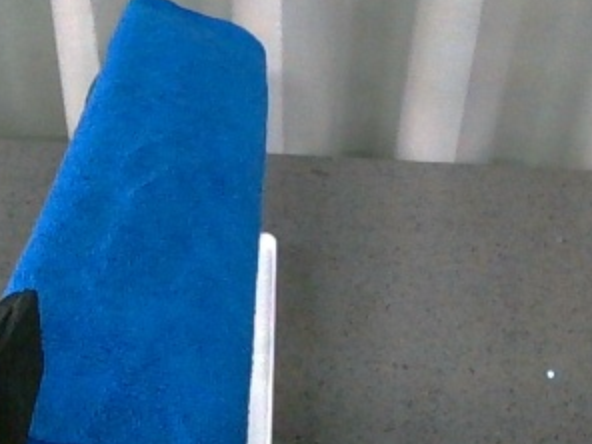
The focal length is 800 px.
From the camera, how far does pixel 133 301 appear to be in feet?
1.025

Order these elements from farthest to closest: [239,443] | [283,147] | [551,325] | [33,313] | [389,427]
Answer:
[283,147] → [551,325] → [389,427] → [239,443] → [33,313]

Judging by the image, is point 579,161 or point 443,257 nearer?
point 443,257

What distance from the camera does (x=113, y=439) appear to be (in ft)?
0.879

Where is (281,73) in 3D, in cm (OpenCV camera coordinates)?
(-1.2, -11.8, 62.7)

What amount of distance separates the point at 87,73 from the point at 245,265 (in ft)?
1.128

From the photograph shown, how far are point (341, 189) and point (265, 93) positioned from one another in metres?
0.178

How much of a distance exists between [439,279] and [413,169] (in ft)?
0.483

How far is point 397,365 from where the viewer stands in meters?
0.489

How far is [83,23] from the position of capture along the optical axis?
601 mm

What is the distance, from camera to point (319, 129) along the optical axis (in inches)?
26.58

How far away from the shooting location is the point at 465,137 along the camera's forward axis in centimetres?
67.0

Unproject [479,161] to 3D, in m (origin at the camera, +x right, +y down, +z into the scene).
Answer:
(0.160, -0.054, 0.698)

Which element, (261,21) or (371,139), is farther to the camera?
(371,139)

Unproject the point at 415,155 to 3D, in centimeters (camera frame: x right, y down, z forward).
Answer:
(10.2, -5.8, 68.6)

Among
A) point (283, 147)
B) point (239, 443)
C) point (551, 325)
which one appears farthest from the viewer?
point (283, 147)

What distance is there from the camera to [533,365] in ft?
1.616

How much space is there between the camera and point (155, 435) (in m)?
0.275

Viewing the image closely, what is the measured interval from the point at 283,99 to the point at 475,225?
182mm

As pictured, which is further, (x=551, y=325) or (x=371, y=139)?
(x=371, y=139)

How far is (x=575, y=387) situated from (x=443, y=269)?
4.81 inches

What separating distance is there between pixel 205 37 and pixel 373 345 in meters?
0.218

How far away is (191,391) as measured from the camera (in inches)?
11.57
